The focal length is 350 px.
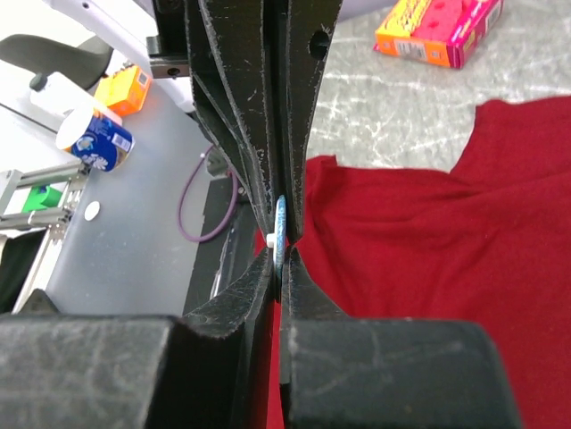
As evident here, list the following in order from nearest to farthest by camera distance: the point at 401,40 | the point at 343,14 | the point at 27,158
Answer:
the point at 401,40, the point at 343,14, the point at 27,158

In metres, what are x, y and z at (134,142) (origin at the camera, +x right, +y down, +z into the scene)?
(-0.346, -0.153, 0.762)

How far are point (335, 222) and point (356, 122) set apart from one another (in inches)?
6.52

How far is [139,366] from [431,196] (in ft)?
1.398

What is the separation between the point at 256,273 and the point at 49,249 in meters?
0.818

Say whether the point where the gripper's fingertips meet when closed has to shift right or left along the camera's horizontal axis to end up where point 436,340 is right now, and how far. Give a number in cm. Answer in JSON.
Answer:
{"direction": "right", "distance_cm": 1.9}

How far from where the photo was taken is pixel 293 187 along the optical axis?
141 millimetres

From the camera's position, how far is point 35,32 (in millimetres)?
1923

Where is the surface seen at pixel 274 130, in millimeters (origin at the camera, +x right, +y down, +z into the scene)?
(-7, -31, 132)

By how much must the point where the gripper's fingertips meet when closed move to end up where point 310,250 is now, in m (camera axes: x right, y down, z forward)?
(0.028, 0.028, 0.285)

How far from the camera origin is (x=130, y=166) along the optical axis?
730 mm

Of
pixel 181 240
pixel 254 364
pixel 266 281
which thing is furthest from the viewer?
pixel 181 240

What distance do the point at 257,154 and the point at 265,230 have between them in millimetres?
36

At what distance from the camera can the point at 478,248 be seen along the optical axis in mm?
367

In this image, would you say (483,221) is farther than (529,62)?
No

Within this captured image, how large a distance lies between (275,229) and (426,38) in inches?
17.58

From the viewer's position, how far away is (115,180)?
73.6cm

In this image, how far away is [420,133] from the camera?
1.522ft

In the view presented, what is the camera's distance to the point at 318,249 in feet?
1.408

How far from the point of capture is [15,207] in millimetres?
875

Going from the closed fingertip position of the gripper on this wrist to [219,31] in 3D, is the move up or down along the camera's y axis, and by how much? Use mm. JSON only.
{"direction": "up", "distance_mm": 75}

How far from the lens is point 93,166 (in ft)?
2.613

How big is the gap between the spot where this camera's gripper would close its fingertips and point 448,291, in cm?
27.7

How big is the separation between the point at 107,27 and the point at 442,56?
42.0 centimetres

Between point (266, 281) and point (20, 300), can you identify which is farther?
point (20, 300)

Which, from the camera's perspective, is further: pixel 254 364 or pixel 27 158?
pixel 27 158

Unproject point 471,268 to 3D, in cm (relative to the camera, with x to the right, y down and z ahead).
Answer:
(18.7, 5.8, 36.4)
